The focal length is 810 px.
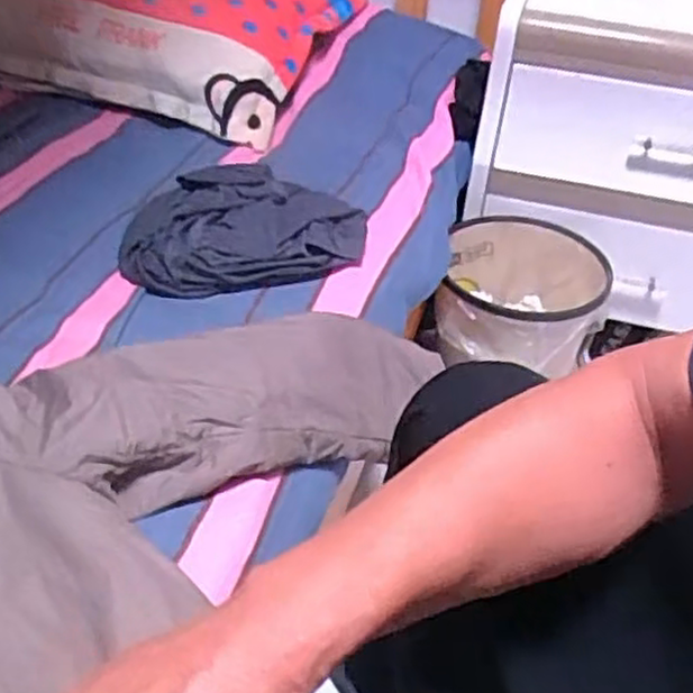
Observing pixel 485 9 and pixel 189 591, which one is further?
pixel 485 9

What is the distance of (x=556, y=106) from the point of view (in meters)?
1.087

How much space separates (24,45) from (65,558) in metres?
0.935

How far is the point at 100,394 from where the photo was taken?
617 millimetres

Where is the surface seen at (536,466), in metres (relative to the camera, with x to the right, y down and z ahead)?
(0.090, 0.057, 0.379)

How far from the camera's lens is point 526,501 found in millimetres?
370

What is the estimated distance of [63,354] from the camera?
0.768m

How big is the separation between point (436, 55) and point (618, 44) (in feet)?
1.055

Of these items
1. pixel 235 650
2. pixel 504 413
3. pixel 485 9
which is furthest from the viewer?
pixel 485 9

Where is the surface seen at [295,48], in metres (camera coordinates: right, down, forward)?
(-0.073, -0.423, 1.192)

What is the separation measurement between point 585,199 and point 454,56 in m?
0.326

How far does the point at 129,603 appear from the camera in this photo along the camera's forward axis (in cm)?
48.8

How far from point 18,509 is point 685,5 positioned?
116.9 cm

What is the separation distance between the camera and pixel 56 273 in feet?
3.191

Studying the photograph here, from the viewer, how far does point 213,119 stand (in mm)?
1126

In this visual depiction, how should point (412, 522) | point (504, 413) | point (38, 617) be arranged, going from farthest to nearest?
point (38, 617) > point (504, 413) > point (412, 522)

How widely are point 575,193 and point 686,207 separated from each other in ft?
0.482

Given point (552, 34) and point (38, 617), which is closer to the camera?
point (38, 617)

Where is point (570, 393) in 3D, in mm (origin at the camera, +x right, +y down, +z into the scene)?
(110, 24, 398)

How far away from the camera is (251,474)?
0.639 meters

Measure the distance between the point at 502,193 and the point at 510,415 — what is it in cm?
80.6

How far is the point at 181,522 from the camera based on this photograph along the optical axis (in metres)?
0.604

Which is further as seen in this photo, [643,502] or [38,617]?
[38,617]
